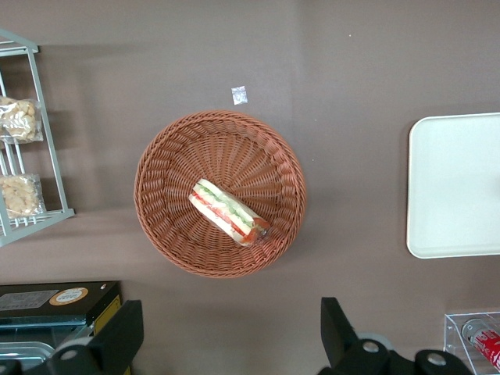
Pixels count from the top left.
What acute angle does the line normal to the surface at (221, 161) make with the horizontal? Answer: 86°
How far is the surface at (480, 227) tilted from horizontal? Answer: 1°
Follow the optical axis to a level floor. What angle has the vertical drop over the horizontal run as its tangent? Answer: 81°
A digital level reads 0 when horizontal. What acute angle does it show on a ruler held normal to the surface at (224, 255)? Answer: 36°
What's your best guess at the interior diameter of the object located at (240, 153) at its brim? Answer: 274 millimetres
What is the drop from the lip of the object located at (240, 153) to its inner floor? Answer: 46 millimetres
